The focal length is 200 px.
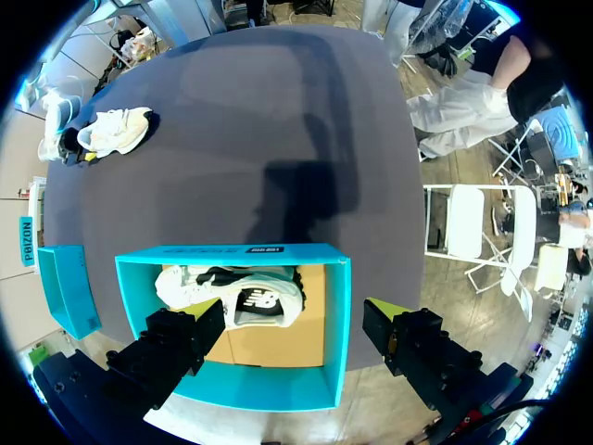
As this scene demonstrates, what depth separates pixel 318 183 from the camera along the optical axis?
1.205 ft

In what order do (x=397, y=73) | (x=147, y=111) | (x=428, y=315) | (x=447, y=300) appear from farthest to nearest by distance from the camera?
(x=447, y=300)
(x=397, y=73)
(x=147, y=111)
(x=428, y=315)

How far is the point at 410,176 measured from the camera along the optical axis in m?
0.372

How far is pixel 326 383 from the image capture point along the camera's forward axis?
312 mm

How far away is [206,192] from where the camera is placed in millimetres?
362

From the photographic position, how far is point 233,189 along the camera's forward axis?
1.193 feet

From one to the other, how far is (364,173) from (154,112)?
0.549 metres

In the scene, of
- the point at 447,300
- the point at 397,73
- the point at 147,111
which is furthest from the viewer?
the point at 447,300

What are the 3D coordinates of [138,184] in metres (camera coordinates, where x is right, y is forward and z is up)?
(-0.382, 0.357, 0.103)

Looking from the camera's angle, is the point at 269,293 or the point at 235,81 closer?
the point at 269,293

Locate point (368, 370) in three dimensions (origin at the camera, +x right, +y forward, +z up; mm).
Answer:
(595, 1198, -1165)

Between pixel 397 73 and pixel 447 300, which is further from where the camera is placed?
pixel 447 300

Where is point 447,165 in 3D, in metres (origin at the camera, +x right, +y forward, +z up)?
(1.241, 1.175, 0.500)

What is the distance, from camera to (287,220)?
1.208 ft

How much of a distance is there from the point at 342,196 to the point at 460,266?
5.250 feet

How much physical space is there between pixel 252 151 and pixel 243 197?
0.093 metres

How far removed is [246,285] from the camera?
27.8 centimetres

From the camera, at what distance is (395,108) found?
0.366m

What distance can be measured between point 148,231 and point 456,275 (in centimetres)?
193.9

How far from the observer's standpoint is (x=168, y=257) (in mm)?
232

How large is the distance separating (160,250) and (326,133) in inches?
15.46

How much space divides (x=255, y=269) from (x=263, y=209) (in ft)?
0.373

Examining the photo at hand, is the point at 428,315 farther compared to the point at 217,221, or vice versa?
the point at 217,221
